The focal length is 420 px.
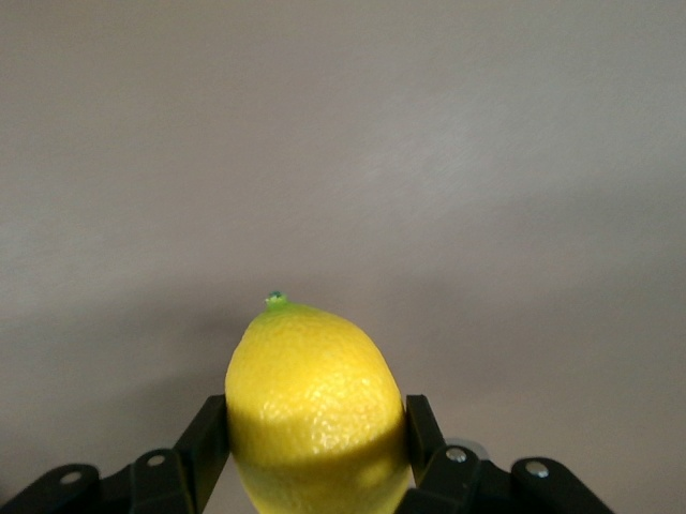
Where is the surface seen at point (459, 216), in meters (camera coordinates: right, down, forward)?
(0.073, -0.027, 0.266)

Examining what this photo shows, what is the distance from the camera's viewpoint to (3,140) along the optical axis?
0.813ft

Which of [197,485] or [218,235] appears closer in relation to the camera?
[197,485]

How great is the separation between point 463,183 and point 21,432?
320mm

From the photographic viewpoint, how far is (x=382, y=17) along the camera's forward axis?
0.257 meters

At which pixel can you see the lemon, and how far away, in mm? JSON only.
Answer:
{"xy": [313, 412], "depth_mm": 130}

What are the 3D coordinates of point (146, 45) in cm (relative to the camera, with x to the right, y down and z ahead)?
(-12.1, -13.0, 24.9)

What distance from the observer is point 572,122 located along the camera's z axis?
266 mm

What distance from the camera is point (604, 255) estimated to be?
27.1cm

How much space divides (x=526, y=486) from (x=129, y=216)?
249 millimetres

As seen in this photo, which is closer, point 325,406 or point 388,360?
point 325,406

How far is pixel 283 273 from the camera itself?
0.262 metres

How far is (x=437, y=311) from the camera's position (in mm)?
268

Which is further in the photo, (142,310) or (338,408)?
(142,310)

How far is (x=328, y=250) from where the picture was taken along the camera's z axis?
0.262 m

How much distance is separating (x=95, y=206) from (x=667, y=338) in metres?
0.380

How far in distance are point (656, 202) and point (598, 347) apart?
0.103 m

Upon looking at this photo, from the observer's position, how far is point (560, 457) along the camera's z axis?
27.7 centimetres
